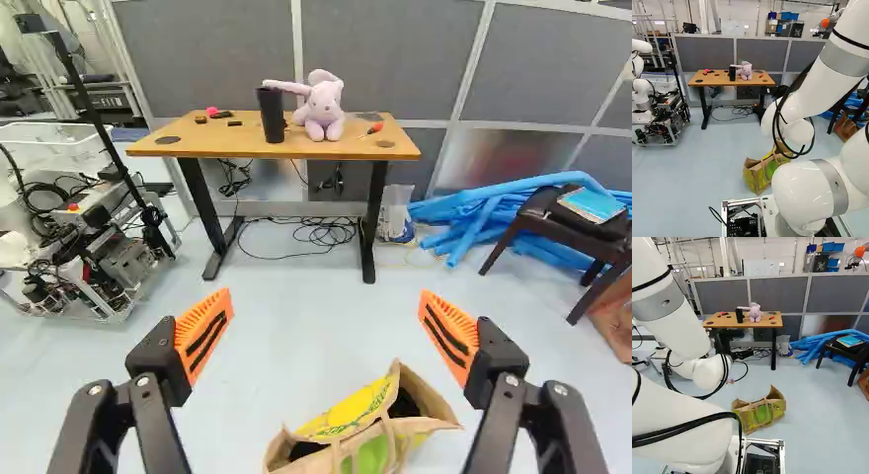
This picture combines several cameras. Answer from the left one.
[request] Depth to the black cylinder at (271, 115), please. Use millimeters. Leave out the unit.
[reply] 772
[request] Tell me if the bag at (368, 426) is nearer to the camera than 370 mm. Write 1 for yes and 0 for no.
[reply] 0
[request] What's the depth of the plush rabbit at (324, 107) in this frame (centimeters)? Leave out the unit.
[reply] 83.1
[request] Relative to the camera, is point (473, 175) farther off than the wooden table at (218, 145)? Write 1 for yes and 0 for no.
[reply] 1
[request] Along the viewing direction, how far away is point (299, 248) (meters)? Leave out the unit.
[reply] 1.501
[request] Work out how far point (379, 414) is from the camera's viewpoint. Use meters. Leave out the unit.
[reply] 0.599
